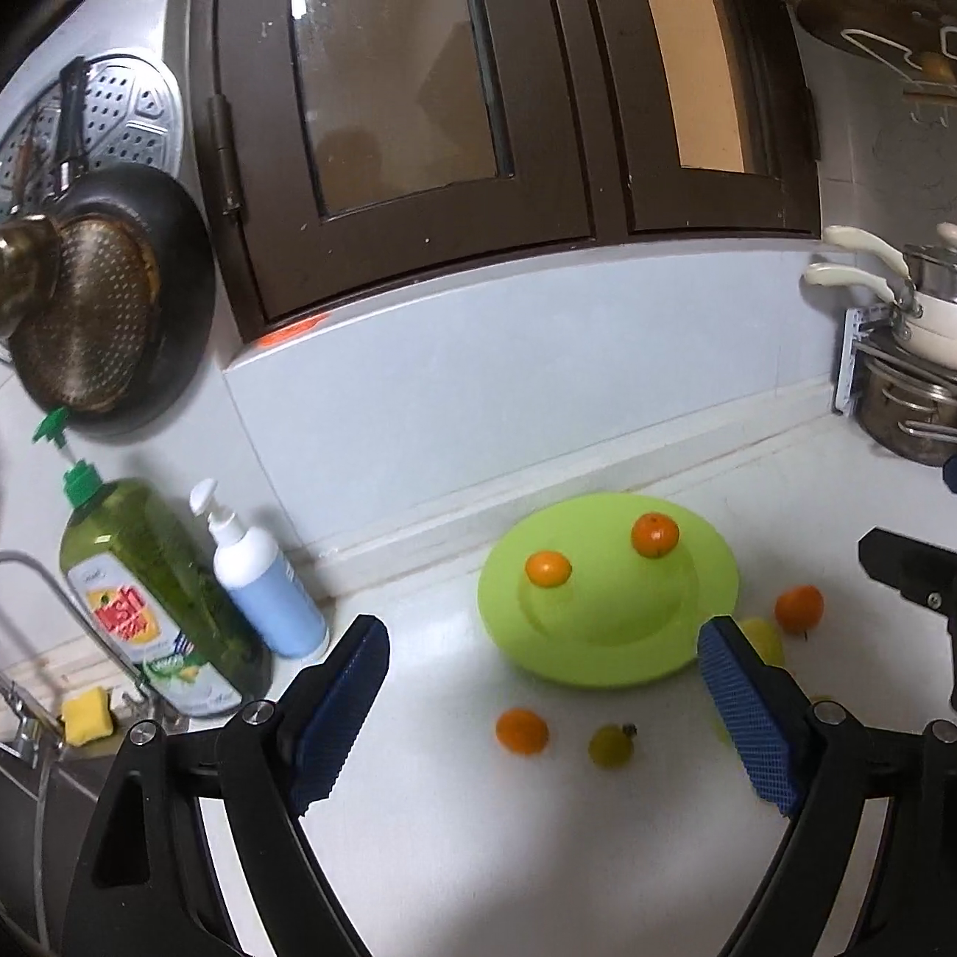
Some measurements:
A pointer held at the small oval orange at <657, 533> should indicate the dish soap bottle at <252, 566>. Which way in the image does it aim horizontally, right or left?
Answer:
Left
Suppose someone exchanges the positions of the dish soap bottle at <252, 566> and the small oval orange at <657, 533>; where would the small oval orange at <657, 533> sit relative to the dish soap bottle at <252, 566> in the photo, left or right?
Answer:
Left
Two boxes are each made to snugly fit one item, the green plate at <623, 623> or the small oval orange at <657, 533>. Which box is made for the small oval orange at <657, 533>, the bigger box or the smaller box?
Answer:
The smaller box
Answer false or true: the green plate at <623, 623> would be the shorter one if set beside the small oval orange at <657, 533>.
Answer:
False
